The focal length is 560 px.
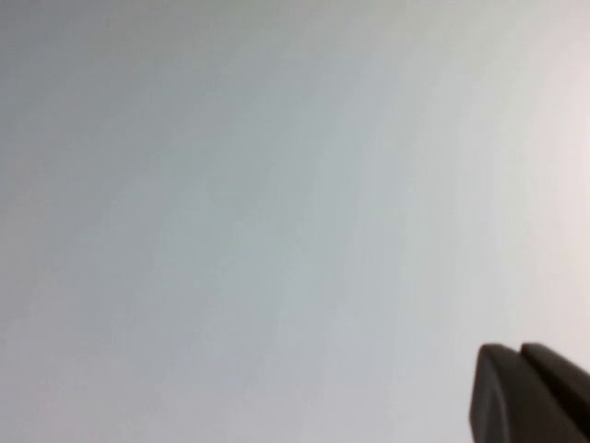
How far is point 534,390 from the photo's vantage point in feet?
0.312

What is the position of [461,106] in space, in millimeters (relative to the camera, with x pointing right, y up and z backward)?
(165, 125, -552)

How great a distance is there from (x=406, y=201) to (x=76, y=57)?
342 mm

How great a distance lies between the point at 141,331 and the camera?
0.520m

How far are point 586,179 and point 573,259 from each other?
0.080 m

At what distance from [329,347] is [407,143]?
211 mm

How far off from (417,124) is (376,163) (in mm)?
56

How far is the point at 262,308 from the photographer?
52.7 centimetres

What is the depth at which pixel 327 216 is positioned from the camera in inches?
21.14

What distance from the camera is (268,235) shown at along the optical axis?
0.533 meters

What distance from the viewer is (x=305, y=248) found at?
534mm

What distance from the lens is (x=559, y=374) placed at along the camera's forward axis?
100 millimetres

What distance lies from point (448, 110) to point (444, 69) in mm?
41

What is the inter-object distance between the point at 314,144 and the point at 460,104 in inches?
5.88

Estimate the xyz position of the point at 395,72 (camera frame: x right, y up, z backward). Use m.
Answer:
(0.100, 0.158, -0.551)

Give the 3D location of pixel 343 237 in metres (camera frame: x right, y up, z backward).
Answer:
(0.049, -0.004, -0.537)

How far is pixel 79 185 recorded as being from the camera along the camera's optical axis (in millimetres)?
525

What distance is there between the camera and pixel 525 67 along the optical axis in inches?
21.93
